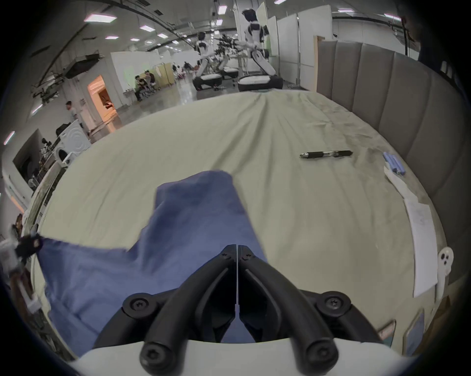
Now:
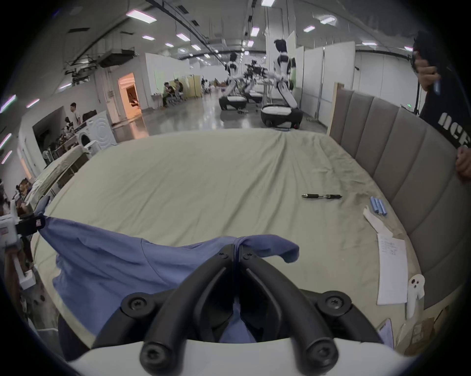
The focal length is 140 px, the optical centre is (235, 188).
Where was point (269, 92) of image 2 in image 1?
[244, 65]
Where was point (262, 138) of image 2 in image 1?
[237, 101]
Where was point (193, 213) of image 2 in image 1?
[148, 205]
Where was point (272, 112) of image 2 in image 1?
[250, 82]
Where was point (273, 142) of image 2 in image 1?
[251, 102]
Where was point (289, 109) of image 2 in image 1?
[267, 77]
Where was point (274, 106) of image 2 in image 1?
[251, 76]
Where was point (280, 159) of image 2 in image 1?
[262, 117]
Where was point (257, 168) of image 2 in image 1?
[233, 131]
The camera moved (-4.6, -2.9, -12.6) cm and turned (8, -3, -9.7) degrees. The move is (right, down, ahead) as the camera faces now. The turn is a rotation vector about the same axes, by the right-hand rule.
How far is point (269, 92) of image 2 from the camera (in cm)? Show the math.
Match in image 1: (244, 65)
Lens distortion: too large to triangulate
Estimated depth: about 327.2 cm
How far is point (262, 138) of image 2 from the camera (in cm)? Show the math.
Match in image 1: (237, 101)
Lens distortion: too large to triangulate
Estimated depth: about 71.5 cm
